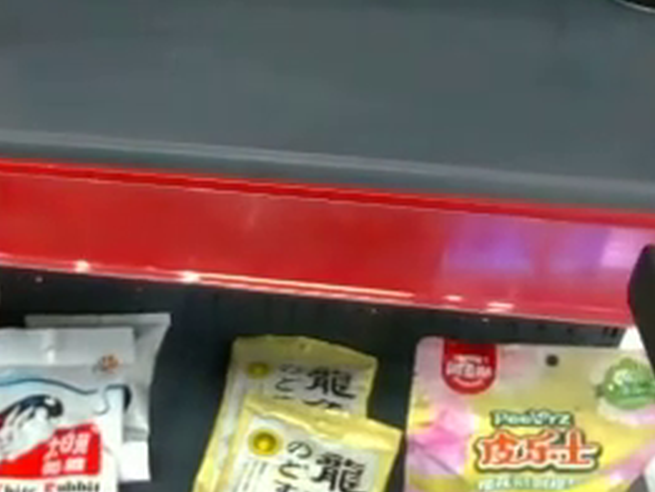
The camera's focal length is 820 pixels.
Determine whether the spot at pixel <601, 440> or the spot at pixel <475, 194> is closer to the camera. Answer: When the spot at pixel <601, 440> and the spot at pixel <475, 194> are compared by distance to the camera, the closer is the spot at pixel <475, 194>.
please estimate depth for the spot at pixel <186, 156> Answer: The distance between the lens and the spot at pixel <186, 156> is 11.7 inches.
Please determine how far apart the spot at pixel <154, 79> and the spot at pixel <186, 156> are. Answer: The real-world distance between the spot at pixel <154, 79> and the spot at pixel <186, 156> is approximately 2.5 inches.
